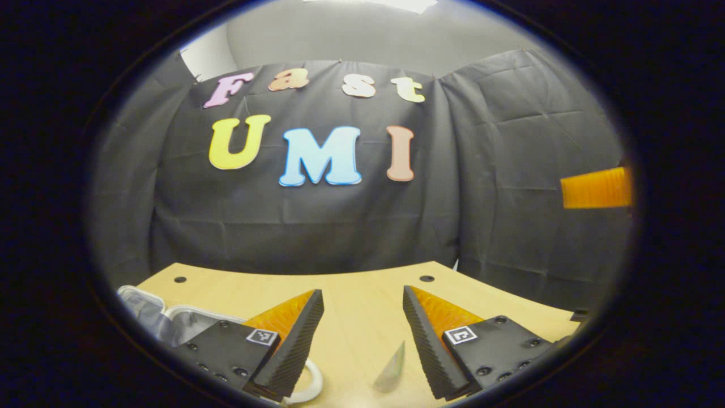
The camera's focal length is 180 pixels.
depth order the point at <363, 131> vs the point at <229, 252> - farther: point at <363, 131>
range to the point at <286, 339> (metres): 0.06
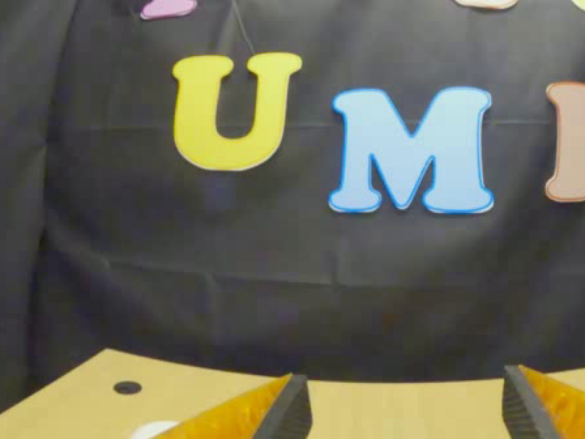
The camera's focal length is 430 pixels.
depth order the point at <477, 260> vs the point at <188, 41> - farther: point at <188, 41>
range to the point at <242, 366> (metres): 1.03
